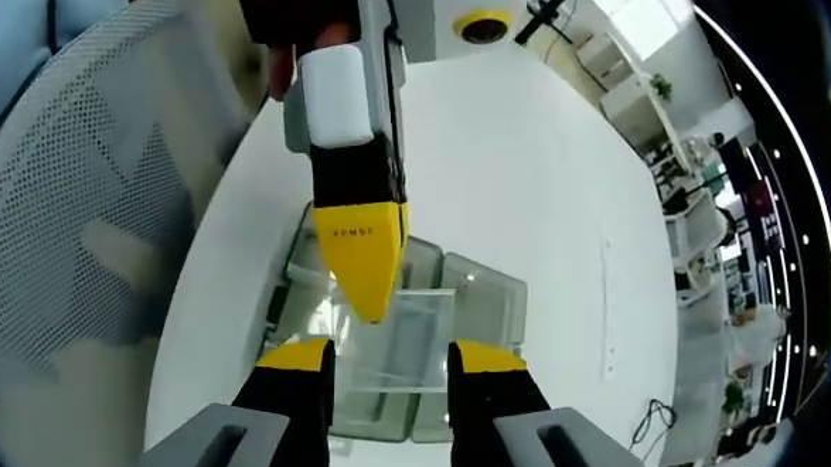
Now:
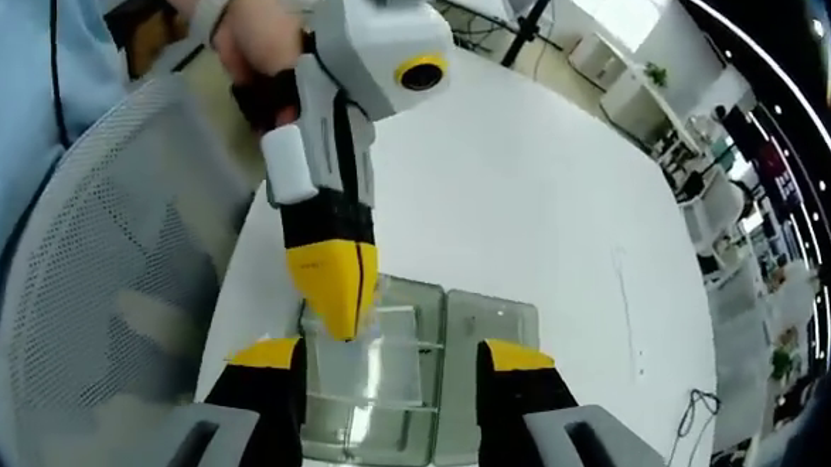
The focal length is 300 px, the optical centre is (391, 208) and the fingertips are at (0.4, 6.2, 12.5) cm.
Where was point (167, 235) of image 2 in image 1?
[149, 159]
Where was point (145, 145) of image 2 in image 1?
[140, 56]
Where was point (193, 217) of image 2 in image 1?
[177, 142]
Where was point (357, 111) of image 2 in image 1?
[397, 48]
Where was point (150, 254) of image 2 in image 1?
[127, 178]
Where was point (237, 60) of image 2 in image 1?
out of view
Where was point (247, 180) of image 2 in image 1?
[243, 110]
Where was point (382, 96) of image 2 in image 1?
[433, 40]
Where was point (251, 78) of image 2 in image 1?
out of view
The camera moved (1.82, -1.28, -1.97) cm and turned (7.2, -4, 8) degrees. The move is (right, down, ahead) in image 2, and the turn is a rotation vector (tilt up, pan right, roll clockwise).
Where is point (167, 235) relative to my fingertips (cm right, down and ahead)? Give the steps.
In image 1: (149, 159)
Lens distortion: too large to triangulate
Depth by eye ≈ 22.3 cm
Right of the camera ≈ -21.0 cm
Down from the camera ≈ 2.5 cm
Offset = (right, down, depth) - fingertips = (-21.0, 2.5, 22.3) - (0.4, 6.2, 12.5) = (-21.4, -3.7, 9.8) cm
Would closing now pinch that exact spot? no
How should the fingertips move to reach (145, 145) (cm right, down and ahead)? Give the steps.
In image 1: (140, 56)
Lens distortion: too large to triangulate
Depth by eye ≈ 17.0 cm
Right of the camera ≈ -19.1 cm
Down from the camera ≈ -4.9 cm
Offset = (right, down, depth) - fingertips = (-19.1, -4.9, 17.0) - (0.4, 6.2, 12.5) = (-19.5, -11.1, 4.5) cm
Would closing now pinch that exact spot? no
